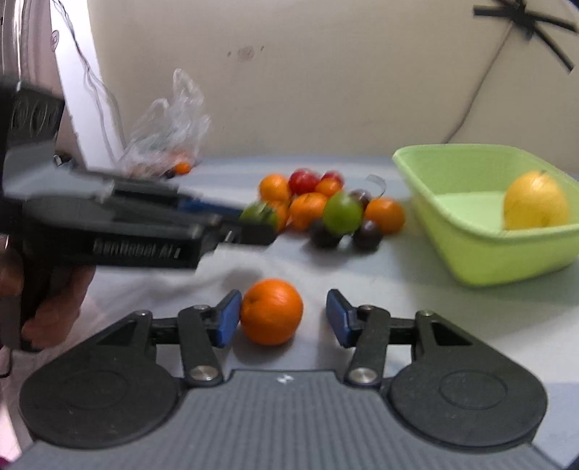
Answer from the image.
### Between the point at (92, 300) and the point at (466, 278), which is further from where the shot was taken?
point at (92, 300)

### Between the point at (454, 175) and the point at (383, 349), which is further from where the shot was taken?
point at (454, 175)

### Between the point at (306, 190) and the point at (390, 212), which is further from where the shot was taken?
point at (306, 190)

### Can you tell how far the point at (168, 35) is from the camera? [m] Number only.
0.453

